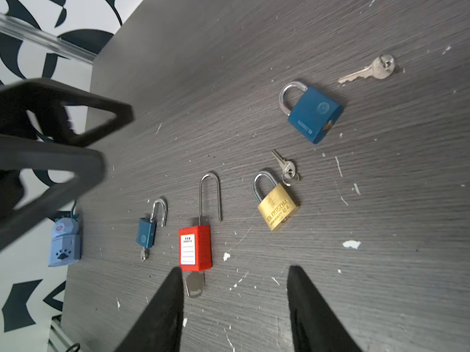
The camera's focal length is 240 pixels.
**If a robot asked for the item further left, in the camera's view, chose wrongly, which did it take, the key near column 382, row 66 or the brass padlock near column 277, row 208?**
The key

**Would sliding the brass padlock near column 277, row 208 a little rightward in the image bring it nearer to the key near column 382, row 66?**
Yes

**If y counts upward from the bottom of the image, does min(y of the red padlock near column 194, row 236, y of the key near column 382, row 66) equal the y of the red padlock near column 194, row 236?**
Yes

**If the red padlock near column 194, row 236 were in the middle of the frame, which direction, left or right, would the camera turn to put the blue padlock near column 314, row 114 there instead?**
Right

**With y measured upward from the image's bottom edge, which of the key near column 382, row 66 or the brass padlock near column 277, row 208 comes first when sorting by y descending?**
The key

